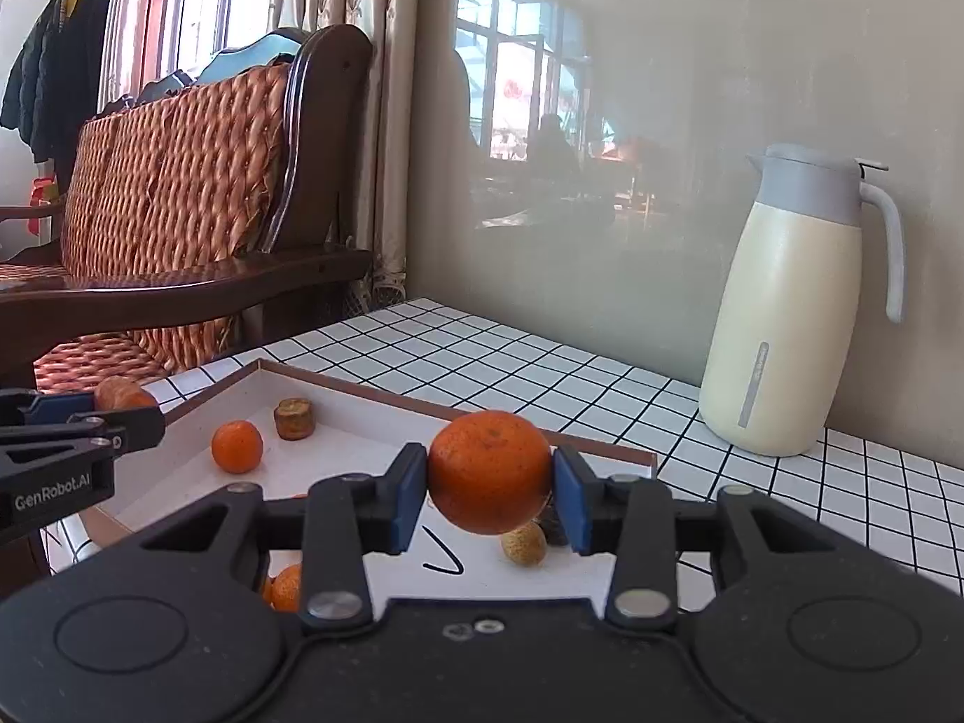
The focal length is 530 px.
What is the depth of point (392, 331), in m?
0.656
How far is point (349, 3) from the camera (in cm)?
70.3
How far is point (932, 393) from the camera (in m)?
0.424
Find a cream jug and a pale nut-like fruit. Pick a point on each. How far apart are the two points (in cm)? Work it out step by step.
Cream jug: at (783, 326), depth: about 39.5 cm
Pale nut-like fruit: at (523, 544), depth: about 29.6 cm
Offset across the image: about 26.4 cm
Depth offset = 39.5 - 29.6 = 9.9 cm
Distance = sqrt(offset across the image^2 + depth offset^2) = sqrt(26.4^2 + 9.9^2) = 28.2 cm
